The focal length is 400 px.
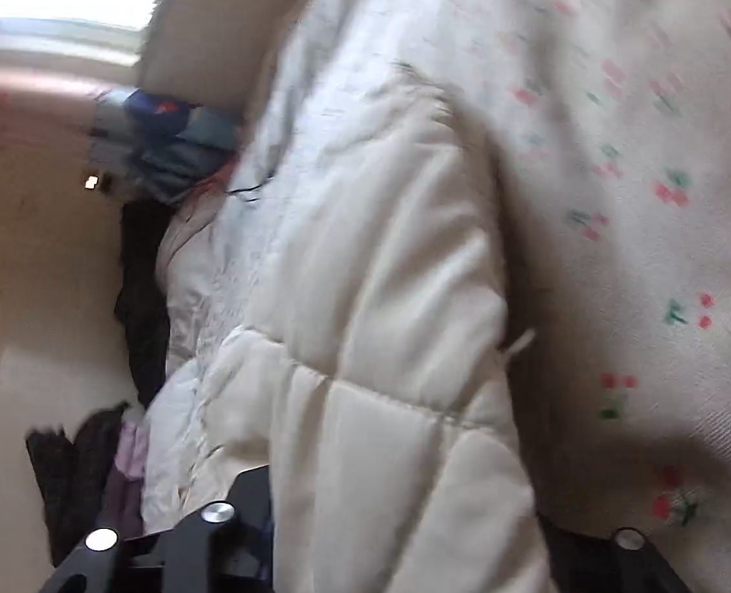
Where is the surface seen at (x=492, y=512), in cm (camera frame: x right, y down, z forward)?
(2.2, 3.6, 5.9)

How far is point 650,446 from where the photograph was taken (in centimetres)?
8.1

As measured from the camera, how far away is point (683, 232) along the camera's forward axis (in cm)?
8.2

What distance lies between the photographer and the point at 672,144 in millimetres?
85

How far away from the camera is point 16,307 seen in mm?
1004

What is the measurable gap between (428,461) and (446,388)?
0.014 m

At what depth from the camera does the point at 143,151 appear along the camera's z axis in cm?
93.8

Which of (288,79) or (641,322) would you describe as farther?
(288,79)

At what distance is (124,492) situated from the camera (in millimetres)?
620

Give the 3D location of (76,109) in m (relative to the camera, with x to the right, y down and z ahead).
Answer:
(-0.782, -0.543, 0.798)

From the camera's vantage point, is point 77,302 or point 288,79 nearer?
point 288,79

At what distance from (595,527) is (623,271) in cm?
7.7

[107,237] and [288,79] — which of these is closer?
[288,79]

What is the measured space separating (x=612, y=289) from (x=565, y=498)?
66mm

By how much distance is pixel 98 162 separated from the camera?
93.6 cm

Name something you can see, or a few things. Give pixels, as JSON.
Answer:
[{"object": "cherry-print sheet", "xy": [719, 271]}]

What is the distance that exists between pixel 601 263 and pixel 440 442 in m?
0.078

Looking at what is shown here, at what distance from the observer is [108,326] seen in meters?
1.112
